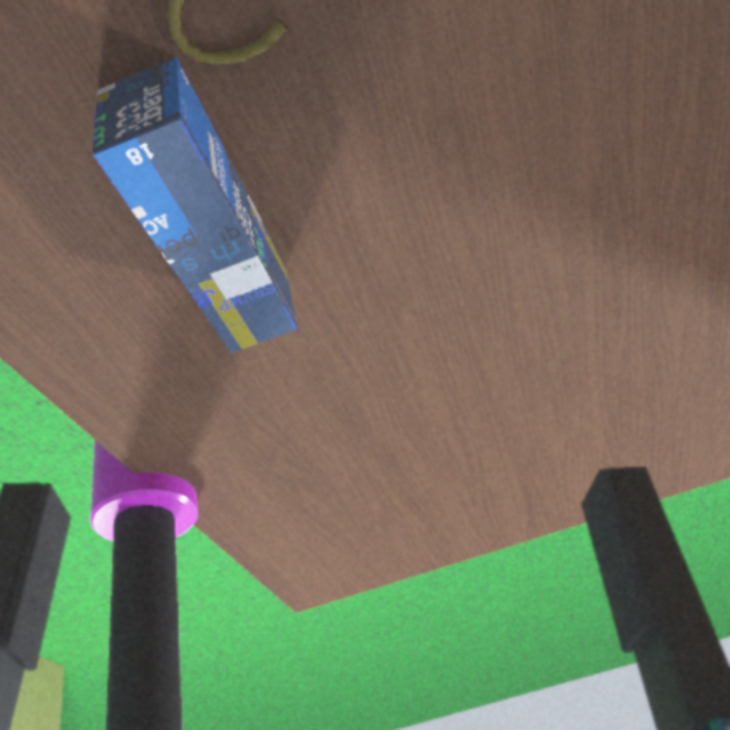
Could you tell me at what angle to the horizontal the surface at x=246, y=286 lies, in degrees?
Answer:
0
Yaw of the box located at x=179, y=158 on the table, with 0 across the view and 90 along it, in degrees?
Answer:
74
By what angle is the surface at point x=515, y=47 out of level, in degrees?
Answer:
0
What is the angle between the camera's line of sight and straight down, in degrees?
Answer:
50
